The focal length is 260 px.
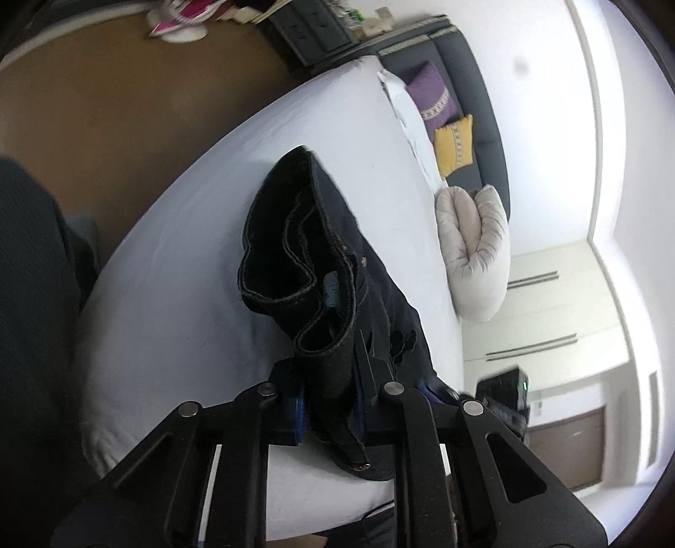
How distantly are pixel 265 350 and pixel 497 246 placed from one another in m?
1.58

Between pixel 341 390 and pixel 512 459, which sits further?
pixel 341 390

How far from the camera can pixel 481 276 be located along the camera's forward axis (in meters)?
1.30

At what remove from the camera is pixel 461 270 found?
1.40m

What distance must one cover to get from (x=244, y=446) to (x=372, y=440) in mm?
39

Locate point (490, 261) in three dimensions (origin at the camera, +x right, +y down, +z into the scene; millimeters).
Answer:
(890, -84, 1314)

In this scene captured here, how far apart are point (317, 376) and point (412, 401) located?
36 millimetres

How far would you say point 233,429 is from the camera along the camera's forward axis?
0.06 m

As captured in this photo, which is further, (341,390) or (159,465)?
(341,390)

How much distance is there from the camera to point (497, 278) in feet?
4.20

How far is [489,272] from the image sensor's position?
129.2cm

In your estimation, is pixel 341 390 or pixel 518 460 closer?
pixel 518 460

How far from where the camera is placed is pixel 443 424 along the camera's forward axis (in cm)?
6.8

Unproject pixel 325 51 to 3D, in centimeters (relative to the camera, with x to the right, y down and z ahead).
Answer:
(-5.5, -137.1, 115.9)

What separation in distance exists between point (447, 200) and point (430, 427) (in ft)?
5.96

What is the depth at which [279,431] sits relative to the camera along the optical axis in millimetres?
68

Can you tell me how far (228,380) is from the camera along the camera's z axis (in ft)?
0.53

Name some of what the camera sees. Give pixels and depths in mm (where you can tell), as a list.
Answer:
- cream pillow [474,257]: 1399 mm
- black pants [333,269]
- white bed [177,261]
